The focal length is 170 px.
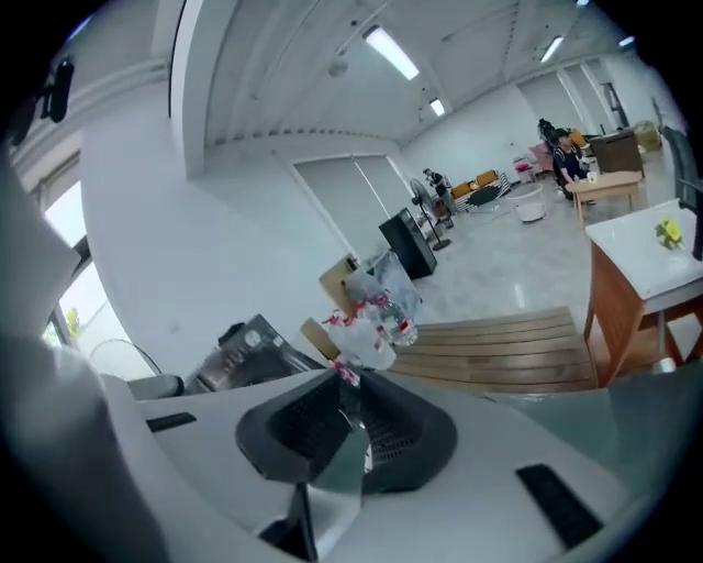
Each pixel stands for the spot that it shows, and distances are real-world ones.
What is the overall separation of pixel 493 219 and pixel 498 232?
767mm

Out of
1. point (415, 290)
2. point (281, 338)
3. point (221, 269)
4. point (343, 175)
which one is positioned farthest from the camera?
point (343, 175)

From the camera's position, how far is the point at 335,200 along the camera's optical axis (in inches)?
97.61

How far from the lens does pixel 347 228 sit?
2520mm

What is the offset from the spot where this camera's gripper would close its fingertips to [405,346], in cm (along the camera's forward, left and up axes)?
(126.5, -47.1, -47.0)

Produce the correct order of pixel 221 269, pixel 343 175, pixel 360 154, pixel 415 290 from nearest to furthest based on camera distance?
1. pixel 221 269
2. pixel 415 290
3. pixel 343 175
4. pixel 360 154

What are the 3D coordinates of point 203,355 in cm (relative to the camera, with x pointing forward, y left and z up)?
(102.3, 120.8, -55.7)

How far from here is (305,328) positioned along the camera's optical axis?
159.6cm

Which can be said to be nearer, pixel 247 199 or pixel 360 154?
pixel 247 199

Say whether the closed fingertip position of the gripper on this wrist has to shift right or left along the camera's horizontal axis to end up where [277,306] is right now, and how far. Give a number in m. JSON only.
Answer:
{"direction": "left", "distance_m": 0.714}

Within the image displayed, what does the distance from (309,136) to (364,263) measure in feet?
7.286

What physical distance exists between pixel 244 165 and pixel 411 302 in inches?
101.10

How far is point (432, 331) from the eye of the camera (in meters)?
1.361

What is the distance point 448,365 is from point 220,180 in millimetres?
2610

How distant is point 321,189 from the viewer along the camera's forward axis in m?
2.344

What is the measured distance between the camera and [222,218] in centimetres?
129.4

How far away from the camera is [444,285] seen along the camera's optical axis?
204.7 cm

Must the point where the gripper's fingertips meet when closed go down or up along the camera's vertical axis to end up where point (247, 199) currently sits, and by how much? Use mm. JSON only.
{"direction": "up", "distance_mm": 980}

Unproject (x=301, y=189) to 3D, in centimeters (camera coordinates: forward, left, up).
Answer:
(192.2, 66.3, 125.9)

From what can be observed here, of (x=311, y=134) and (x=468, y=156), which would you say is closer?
(x=311, y=134)

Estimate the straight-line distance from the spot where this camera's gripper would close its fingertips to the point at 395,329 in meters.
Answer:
1.387

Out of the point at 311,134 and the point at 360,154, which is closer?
the point at 311,134

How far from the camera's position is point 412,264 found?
8.453ft

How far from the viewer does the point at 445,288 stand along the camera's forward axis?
1.973 metres

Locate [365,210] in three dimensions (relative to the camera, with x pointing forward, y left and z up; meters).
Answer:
(2.905, -0.230, 1.412)

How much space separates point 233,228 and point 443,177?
538.4 cm

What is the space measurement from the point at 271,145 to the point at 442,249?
11.032ft
